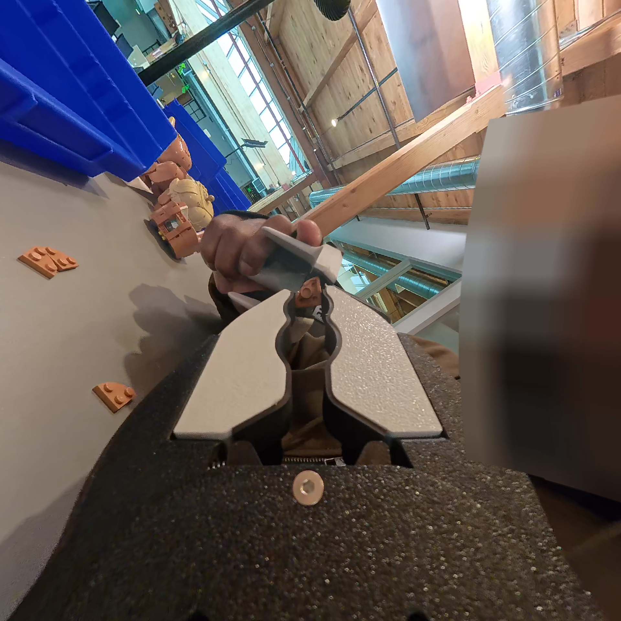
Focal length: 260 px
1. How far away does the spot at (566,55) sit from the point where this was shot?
151.5 cm
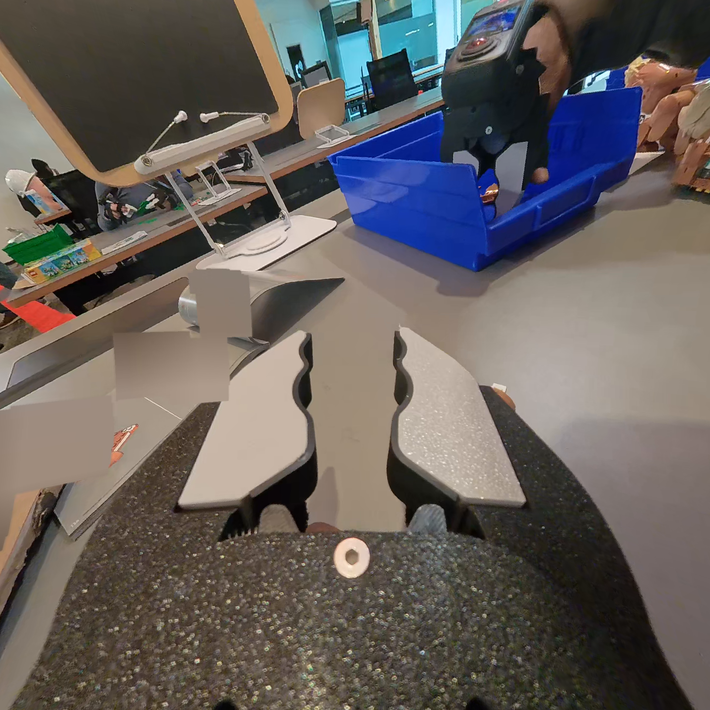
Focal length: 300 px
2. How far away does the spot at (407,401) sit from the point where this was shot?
8.8 cm
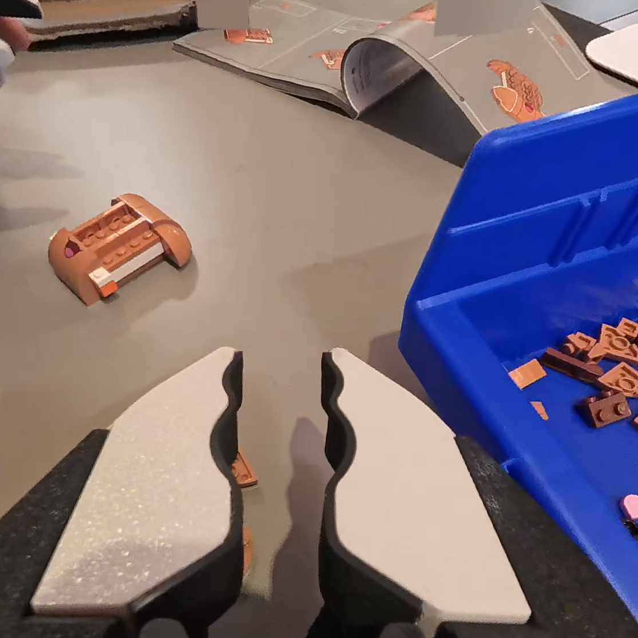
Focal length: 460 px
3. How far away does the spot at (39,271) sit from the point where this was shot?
24.8 cm
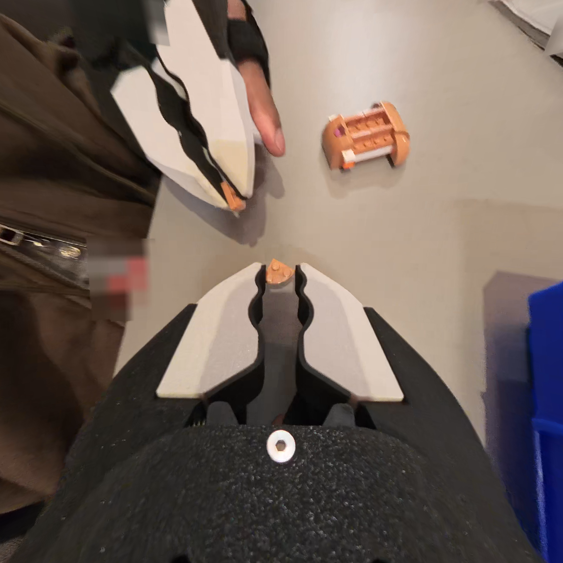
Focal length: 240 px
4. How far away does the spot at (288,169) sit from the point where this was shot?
21.1 cm
